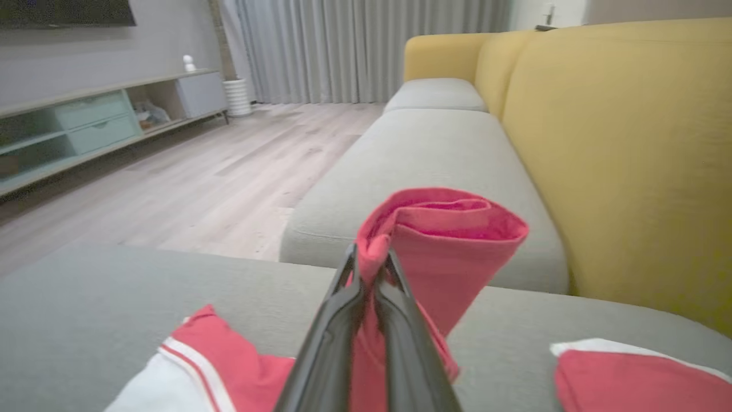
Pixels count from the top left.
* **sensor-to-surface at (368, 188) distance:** 63 cm
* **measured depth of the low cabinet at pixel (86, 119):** 159 cm
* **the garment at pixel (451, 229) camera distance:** 14 cm
